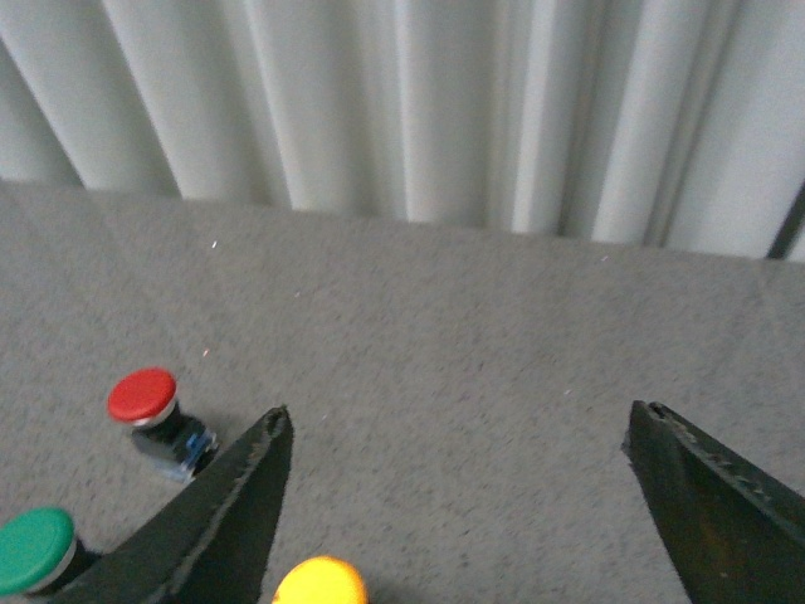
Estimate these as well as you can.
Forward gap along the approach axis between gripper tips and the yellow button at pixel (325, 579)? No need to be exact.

The yellow button at pixel (325, 579): 5 cm.

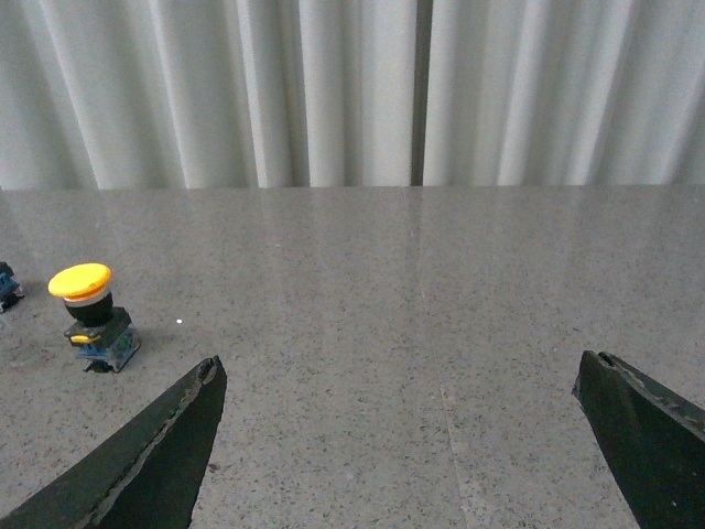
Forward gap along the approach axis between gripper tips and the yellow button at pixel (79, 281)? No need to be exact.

The yellow button at pixel (79, 281): 18 cm.

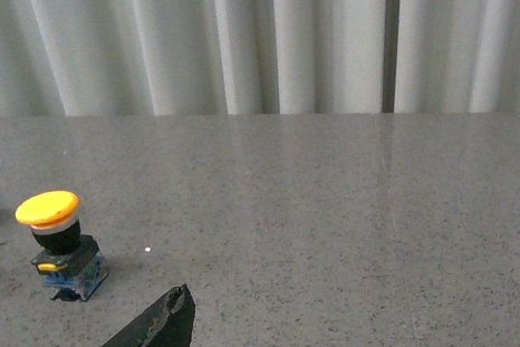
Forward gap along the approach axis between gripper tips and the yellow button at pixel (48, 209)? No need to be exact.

The yellow button at pixel (48, 209): 18 cm.

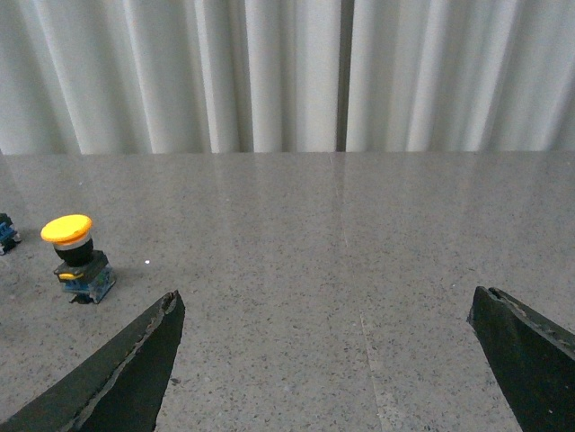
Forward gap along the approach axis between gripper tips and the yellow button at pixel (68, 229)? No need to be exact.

The yellow button at pixel (68, 229): 18 cm.

